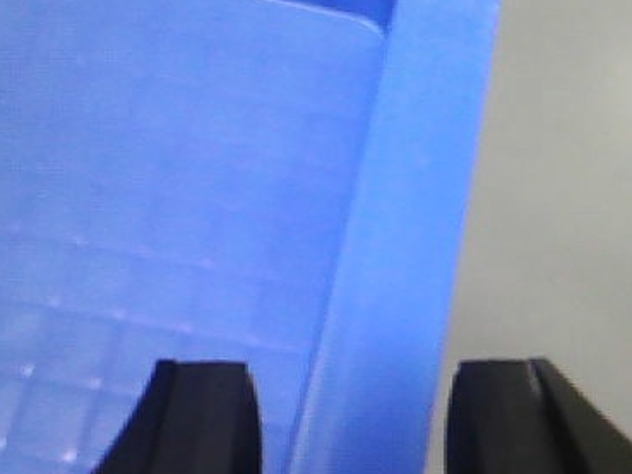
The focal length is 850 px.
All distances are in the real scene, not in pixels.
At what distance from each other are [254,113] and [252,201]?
3.3cm

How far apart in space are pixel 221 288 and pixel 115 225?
0.137 ft

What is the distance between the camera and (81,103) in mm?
298

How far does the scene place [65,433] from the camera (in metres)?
0.262

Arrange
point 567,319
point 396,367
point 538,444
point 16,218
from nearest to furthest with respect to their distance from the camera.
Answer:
1. point 538,444
2. point 396,367
3. point 16,218
4. point 567,319

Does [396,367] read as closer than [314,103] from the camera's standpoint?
Yes

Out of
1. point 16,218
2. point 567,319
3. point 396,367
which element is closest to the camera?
point 396,367

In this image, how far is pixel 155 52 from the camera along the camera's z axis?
0.308 meters

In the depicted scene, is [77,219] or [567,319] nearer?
[77,219]

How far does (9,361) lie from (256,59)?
13.4 cm

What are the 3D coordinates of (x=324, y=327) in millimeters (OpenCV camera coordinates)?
(2, 18, 167)

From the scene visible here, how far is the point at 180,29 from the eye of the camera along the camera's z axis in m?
0.312

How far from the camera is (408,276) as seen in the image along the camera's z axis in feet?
0.555

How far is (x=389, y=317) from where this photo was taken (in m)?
0.165

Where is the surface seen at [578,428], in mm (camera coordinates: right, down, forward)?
(30, 22, 96)

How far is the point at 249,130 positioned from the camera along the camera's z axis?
0.304 m

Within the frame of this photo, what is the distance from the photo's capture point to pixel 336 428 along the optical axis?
154 mm

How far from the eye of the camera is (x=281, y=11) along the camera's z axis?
316 millimetres

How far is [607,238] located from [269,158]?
1004 millimetres

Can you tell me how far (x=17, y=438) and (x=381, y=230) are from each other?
5.68 inches

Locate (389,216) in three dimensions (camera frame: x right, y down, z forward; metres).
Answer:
(0.015, -0.004, 0.174)

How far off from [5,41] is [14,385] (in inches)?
4.91

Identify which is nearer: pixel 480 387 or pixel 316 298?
pixel 480 387
